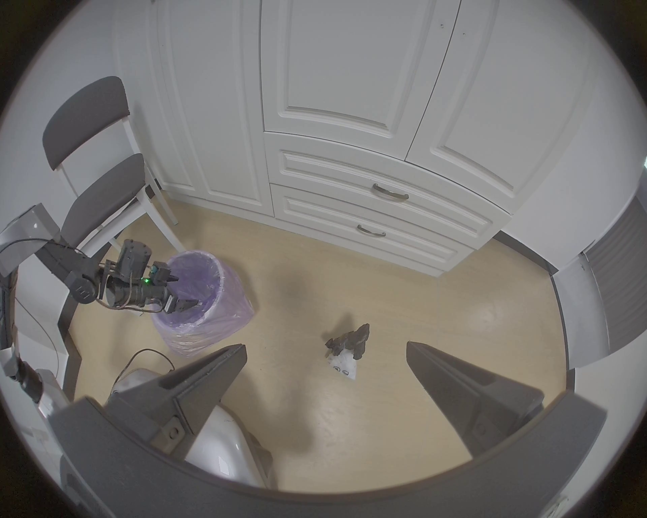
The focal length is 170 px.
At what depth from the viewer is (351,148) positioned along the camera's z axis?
0.402 metres

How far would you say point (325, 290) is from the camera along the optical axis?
667 millimetres

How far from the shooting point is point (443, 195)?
0.419 metres

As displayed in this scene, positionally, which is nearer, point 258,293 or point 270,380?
point 270,380

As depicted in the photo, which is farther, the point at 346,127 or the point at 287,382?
the point at 287,382

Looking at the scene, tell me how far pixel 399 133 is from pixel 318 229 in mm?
464

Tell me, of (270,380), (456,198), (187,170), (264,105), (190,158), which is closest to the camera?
(264,105)

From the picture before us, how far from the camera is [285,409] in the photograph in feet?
1.426

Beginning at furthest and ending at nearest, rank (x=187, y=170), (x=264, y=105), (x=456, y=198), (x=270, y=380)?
(x=187, y=170), (x=270, y=380), (x=456, y=198), (x=264, y=105)

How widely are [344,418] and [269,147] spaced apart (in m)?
0.874

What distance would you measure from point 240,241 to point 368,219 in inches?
22.04

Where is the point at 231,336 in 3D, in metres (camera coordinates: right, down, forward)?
(-0.319, 0.267, 0.537)

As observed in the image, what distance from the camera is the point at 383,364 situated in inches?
21.24

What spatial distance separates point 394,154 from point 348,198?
0.640 feet

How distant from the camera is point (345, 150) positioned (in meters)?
0.412

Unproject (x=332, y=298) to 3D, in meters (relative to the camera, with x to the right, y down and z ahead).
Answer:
(0.036, 0.149, 0.653)

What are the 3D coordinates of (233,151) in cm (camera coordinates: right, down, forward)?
(-30.6, -36.8, 50.0)

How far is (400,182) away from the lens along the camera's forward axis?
17.33 inches

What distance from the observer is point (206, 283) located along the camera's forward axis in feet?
1.628

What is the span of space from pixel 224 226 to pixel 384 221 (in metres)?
0.729

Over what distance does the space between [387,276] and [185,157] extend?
1018mm

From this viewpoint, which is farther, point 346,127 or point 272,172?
point 272,172

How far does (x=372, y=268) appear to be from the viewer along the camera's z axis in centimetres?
74.3
